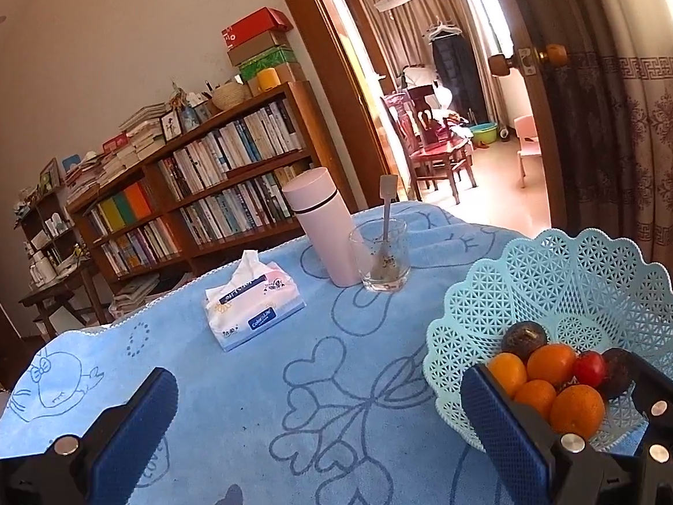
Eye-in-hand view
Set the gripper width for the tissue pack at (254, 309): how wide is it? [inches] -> 4.9 inches.
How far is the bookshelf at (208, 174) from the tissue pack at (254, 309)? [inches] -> 47.9 inches.
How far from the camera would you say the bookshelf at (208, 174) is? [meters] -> 1.500 meters.
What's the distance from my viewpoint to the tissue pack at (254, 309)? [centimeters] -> 45.6 centimeters.
